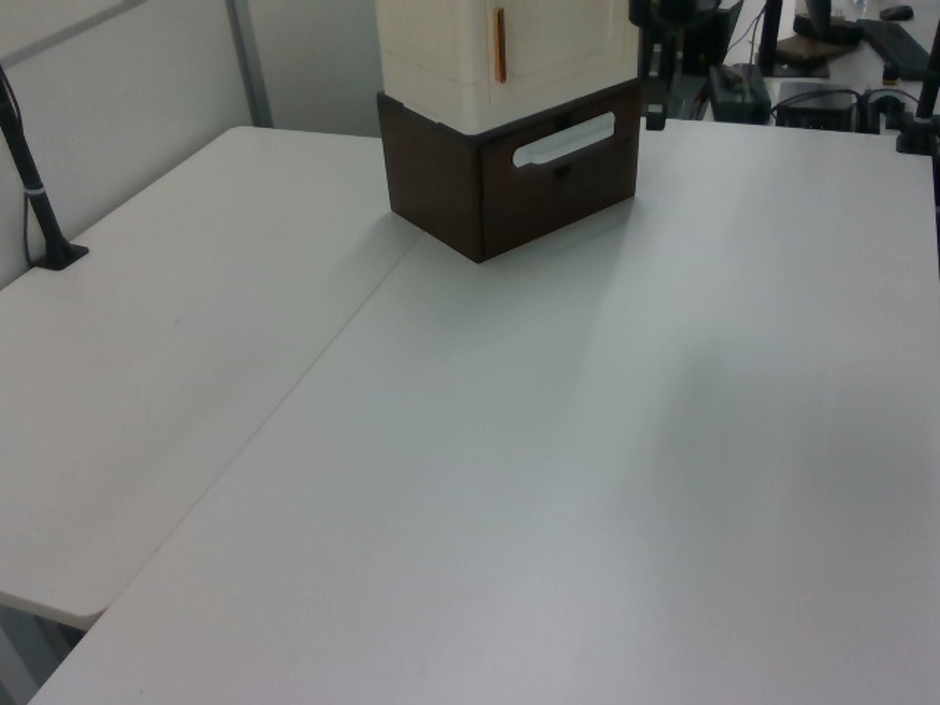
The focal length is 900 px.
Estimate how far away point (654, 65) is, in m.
0.972
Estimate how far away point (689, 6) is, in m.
0.952
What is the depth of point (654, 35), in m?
0.966
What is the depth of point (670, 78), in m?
1.012
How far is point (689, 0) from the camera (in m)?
0.947
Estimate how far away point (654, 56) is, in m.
0.975
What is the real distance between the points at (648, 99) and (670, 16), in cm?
9.7
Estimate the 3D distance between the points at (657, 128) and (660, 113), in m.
0.023
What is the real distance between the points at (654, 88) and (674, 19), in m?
0.074
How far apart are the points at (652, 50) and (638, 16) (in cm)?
3.9
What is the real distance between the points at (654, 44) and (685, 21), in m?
0.039
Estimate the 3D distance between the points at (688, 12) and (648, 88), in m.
0.087
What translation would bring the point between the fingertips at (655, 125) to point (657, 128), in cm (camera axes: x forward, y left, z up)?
-0.6, 0.0, -0.5
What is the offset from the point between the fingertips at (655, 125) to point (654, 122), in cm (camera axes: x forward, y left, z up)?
-1.6, 0.5, -0.1
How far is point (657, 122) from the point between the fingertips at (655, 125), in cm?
1.8
